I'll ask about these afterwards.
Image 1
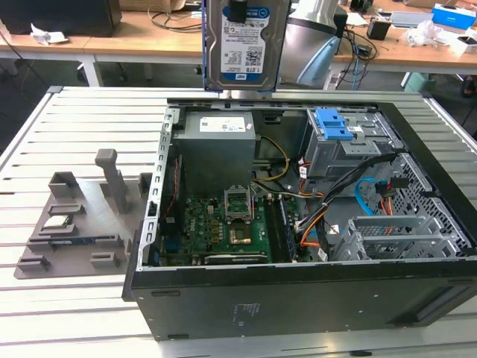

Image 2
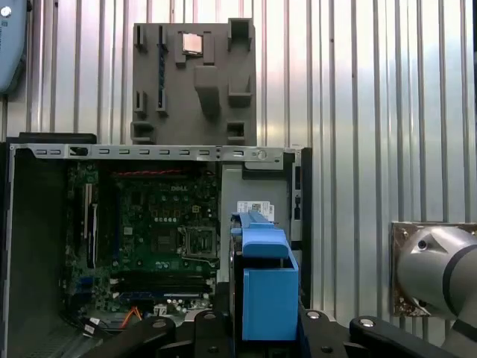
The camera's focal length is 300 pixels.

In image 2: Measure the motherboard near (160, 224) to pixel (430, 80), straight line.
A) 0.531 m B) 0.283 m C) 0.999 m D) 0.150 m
A
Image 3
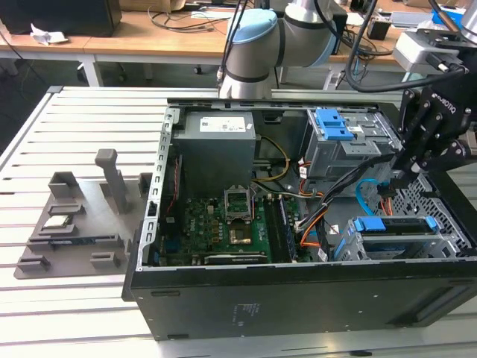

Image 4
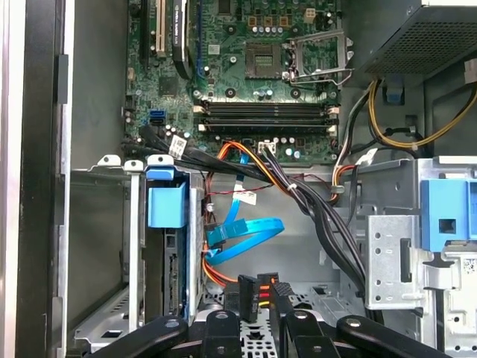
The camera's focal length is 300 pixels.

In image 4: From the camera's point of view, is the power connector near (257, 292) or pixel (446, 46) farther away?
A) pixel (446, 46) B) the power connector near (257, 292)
A
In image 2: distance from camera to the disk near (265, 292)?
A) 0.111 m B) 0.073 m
A
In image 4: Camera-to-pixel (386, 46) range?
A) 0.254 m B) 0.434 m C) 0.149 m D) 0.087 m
A
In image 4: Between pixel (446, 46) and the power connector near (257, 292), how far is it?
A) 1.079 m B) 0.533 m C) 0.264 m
C
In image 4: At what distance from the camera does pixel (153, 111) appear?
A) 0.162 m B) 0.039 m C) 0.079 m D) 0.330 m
D
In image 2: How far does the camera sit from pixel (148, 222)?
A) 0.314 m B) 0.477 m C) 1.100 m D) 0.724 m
B
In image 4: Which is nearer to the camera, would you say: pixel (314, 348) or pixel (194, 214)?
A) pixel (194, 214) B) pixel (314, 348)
B
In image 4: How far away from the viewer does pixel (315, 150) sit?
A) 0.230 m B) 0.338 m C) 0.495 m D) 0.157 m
B
